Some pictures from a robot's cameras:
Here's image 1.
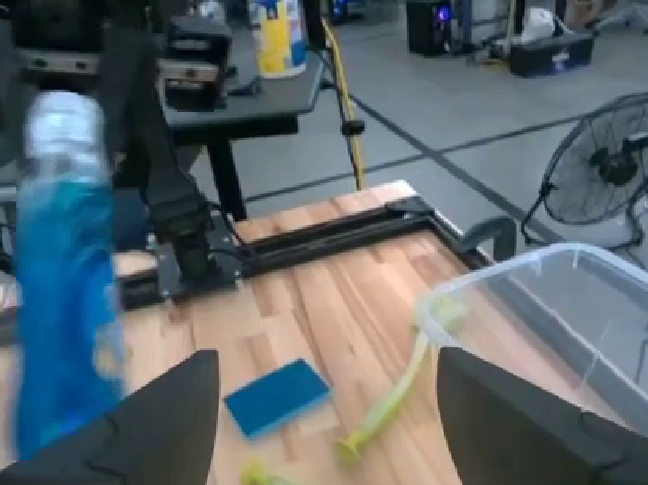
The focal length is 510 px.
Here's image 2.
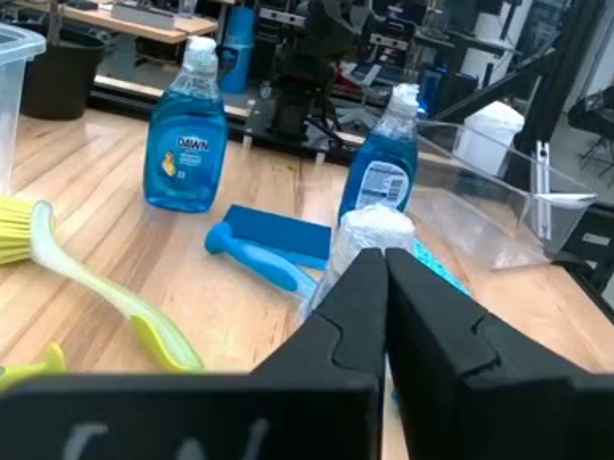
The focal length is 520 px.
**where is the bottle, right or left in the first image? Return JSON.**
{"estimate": "left"}

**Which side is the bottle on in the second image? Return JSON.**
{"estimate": "left"}

